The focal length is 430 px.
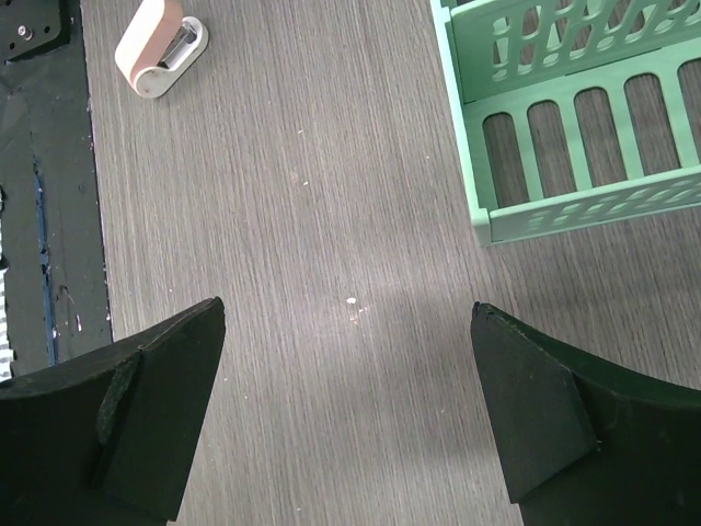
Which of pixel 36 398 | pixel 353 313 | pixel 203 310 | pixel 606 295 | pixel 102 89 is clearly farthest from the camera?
pixel 102 89

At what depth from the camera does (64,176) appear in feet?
1.120

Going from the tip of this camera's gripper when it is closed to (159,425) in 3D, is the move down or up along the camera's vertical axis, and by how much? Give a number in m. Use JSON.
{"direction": "down", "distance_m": 0.021}

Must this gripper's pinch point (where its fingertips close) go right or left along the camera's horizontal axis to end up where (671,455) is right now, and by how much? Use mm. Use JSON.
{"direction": "right", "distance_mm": 45}

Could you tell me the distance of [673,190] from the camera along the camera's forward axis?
0.556 ft

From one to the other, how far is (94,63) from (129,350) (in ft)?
1.115

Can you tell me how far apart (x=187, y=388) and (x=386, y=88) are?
21.2cm

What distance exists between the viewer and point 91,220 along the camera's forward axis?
331 mm

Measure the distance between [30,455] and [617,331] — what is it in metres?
0.238

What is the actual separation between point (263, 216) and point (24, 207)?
22.4 cm

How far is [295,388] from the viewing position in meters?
0.269

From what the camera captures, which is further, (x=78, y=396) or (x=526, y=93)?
(x=526, y=93)

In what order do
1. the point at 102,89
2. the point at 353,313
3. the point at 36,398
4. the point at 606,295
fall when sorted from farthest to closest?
the point at 102,89 → the point at 353,313 → the point at 606,295 → the point at 36,398

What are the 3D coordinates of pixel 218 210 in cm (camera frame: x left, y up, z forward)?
(9.2, 3.5, 29.5)

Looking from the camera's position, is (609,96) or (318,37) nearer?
(609,96)

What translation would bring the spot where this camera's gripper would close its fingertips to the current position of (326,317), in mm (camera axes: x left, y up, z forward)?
(13, -16, 116)

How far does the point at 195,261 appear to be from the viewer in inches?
11.74

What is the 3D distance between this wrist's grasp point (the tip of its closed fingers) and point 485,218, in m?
0.061

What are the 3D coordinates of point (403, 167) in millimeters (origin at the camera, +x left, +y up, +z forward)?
(-31, 57, 256)

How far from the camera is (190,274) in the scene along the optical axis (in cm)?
29.9

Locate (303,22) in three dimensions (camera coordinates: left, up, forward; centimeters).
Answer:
(3.2, 15.9, 28.3)

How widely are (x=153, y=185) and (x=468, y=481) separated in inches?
11.25

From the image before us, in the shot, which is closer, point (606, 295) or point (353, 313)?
point (606, 295)

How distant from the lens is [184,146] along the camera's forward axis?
0.307 meters

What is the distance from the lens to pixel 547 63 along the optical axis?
21.1cm

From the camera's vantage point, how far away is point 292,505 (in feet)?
0.870

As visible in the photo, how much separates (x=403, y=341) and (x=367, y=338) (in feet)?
0.072
